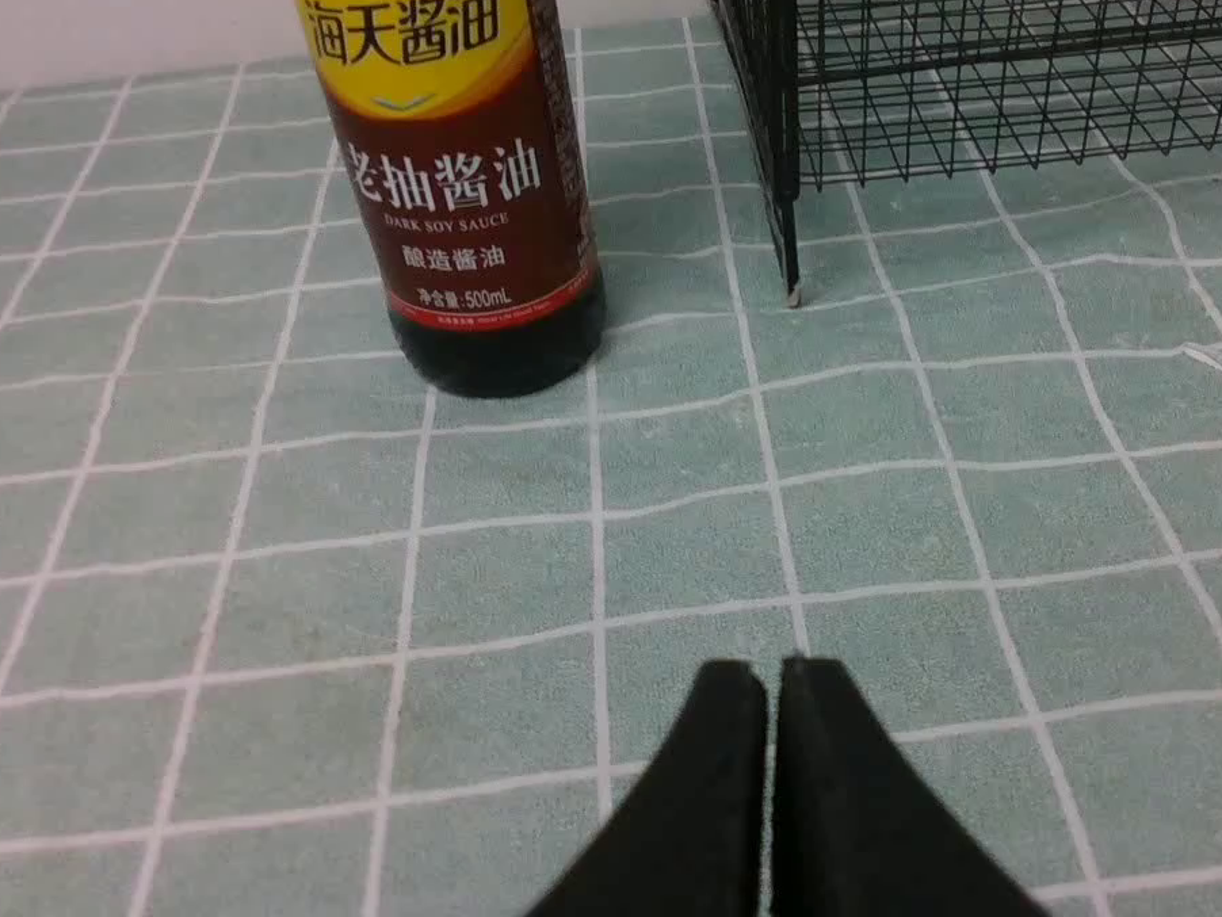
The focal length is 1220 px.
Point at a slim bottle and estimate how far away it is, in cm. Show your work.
Position in the image: (461, 174)
Endpoints: (348, 177), (578, 138)
Size in the image = √((578 − 348)² + (177 − 138)²) = 233 px
Real size ≈ 5.9 cm
Distance = focal length × real size ÷ size in the image = 1220 × 5.9 ÷ 233 = 30.9 cm
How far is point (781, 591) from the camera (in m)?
0.29
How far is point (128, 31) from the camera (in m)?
0.51
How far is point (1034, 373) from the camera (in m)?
0.35
